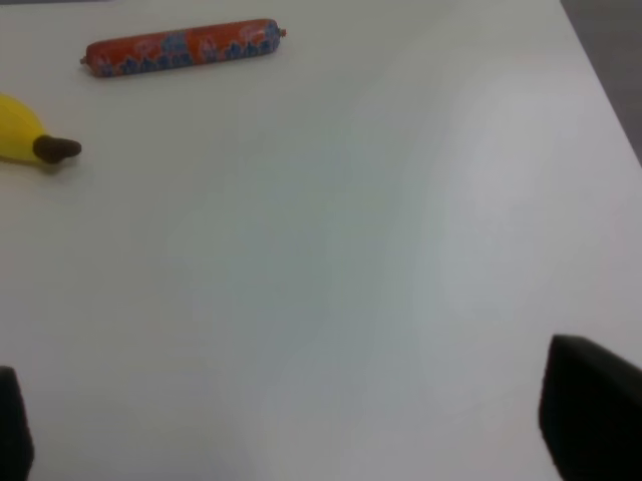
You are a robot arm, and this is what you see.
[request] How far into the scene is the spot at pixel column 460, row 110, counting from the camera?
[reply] 22.4 inches
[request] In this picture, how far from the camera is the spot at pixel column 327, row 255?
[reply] 17.9 inches
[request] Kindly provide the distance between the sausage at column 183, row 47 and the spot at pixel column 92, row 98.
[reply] 3.9 inches
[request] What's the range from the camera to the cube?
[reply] No cube visible
